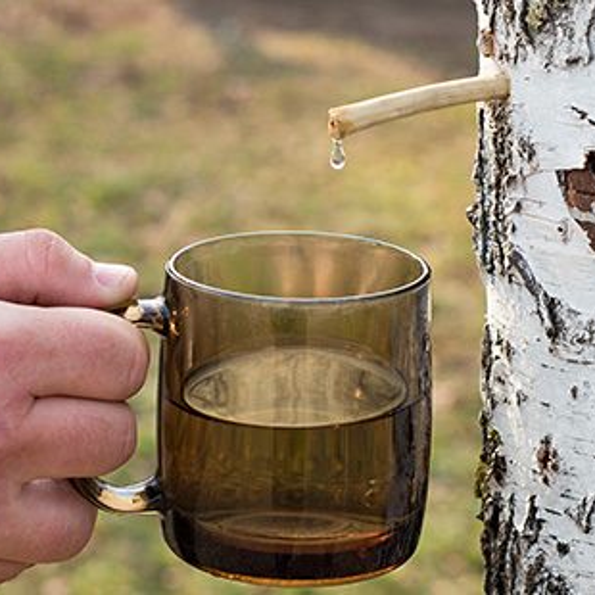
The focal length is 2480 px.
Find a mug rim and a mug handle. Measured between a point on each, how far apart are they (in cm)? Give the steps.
Mug rim: pixel (298, 300), depth ≈ 67.7 cm
Mug handle: pixel (148, 486), depth ≈ 71.8 cm
Offset in the image plane ≈ 6.9 cm
Depth offset = 71.8 − 67.7 = 4.1 cm
Distance = √(offset in the image plane² + depth offset²) = √(6.9² + 4.1²) = 8.0 cm
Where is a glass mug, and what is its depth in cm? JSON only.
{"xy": [290, 405], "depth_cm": 69.4}
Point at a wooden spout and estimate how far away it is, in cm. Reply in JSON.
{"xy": [415, 102], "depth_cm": 68.5}
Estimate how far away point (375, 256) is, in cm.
72.6
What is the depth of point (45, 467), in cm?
68.6
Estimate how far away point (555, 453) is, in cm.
69.8
